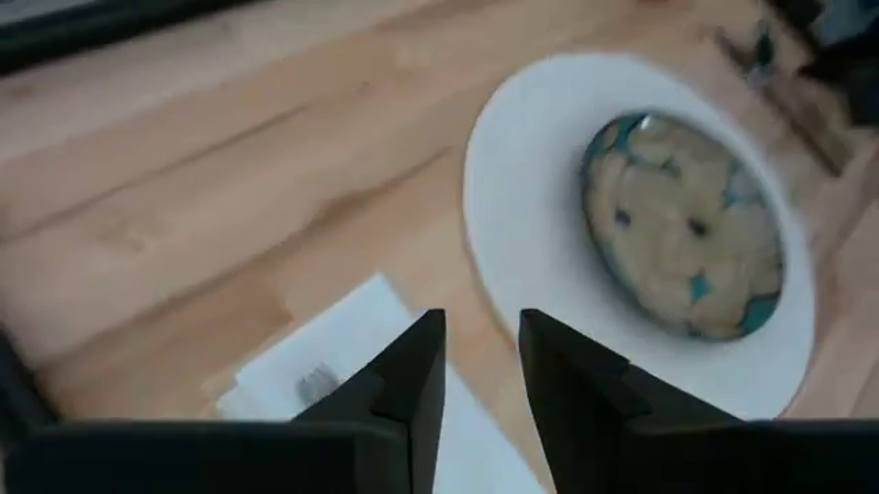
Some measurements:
<question>Is the white napkin @ x=349, y=334 beyond where the jaws end up after a 7 centimeters advance along their pointing direction?
(A) Yes
(B) No</question>
<answer>A</answer>
<question>The speckled bowl @ x=679, y=214: how far in front of the fingers, along the direction the hand points?
(A) 30.1 centimeters
(B) 86.0 centimeters
(C) 50.9 centimeters</question>
<answer>A</answer>
<question>wrist cam says up or down from the tool axis for the white napkin @ x=349, y=334?
(A) up
(B) down</question>
<answer>B</answer>
<question>Lateral offset, tool tip to the speckled bowl @ x=679, y=214?
(A) left by 20.7 centimeters
(B) right by 20.7 centimeters</question>
<answer>B</answer>
<question>How far must I translate sideways so my jaws align with the white napkin @ x=349, y=334?
(A) right by 7.2 centimeters
(B) left by 7.2 centimeters</question>
<answer>B</answer>
